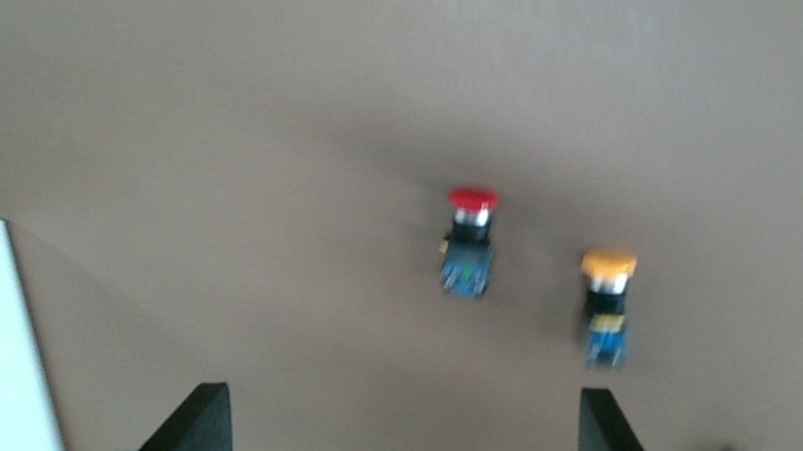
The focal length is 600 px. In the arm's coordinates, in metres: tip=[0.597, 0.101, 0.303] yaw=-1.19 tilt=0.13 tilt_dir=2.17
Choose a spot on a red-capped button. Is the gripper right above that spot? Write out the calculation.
Red-capped button: at (471, 199)
Where the gripper would land: (478, 213)
Gap right in the image ≈ -0.004 m
Gap up in the image ≈ 0.010 m
Image right, in the arm's axes = (cos(yaw), sin(yaw)) = (cos(-1.19), sin(-1.19)) = (0.372, -0.928)
Image up, in the arm's axes = (-sin(yaw), cos(yaw)) = (0.928, 0.372)
Move = gap right * image right + gap up * image up = -0.004 * (0.372, -0.928) + 0.010 * (0.928, 0.372) = (0.008, 0.007) m
New position = tip + move = (0.597, 0.101) + (0.008, 0.007) = (0.605, 0.108) m
Length of the move = sqrt(0.008^2 + 0.007^2) = 0.011 m
Lined up (within 0.02 m)? 0.011 < 0.02, so yes
